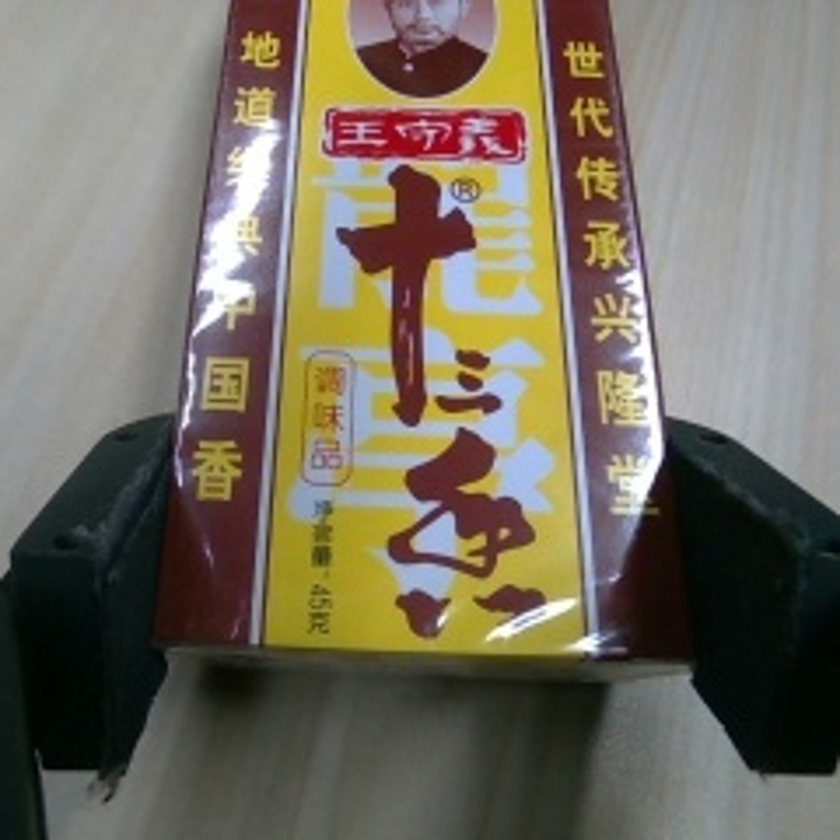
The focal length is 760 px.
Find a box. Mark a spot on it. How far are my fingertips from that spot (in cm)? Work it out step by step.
Where the fingertips would meet: at (412, 463), depth ≈ 11.2 cm
Box: at (421, 502), depth ≈ 7.4 cm
Forward = object depth - fingertip depth = 7.4 - 11.2 = -3.8 cm
Right of the fingertips ≈ -0.3 cm
Down from the fingertips ≈ 0.1 cm
Straight-line distance = √(forward² + right² + down²) = √((-3.8)² + (-0.3)² + 0.1²) = 3.8 cm
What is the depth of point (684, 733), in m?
0.104
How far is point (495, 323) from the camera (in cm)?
8.1
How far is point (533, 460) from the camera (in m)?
0.075
